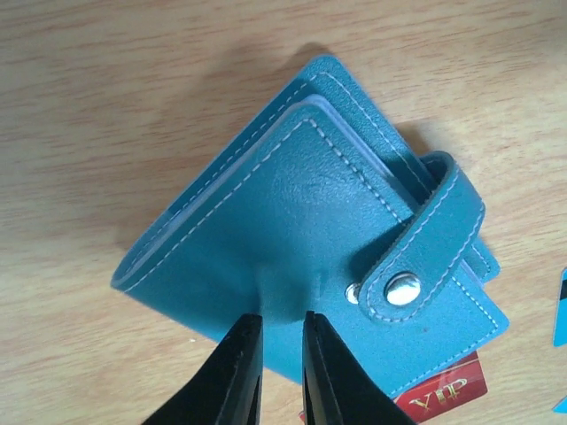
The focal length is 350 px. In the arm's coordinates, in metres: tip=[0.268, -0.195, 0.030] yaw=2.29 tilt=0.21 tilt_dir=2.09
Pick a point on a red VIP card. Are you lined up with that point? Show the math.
Red VIP card: at (459, 384)
Going straight down, the gripper lands at: (280, 323)
Error right in the picture ≈ 0.093 m
Error up in the picture ≈ -0.080 m
Picture right, in the arm's axes = (cos(yaw), sin(yaw)) = (cos(2.29), sin(2.29)) = (-0.659, 0.752)
Picture up, in the arm's axes = (-sin(yaw), cos(yaw)) = (-0.752, -0.659)
Move = error right · picture right + error up · picture up = 0.093 · (-0.659, 0.752) + (-0.080) · (-0.752, -0.659) = (-0.001, 0.123) m
Target = tip + move = (0.268, -0.195) + (-0.001, 0.123) = (0.267, -0.072) m
Length of the move = √((-0.001)² + 0.123²) = 0.123 m
Lined up (within 0.02 m)? 0.123 ≥ 0.02, so no
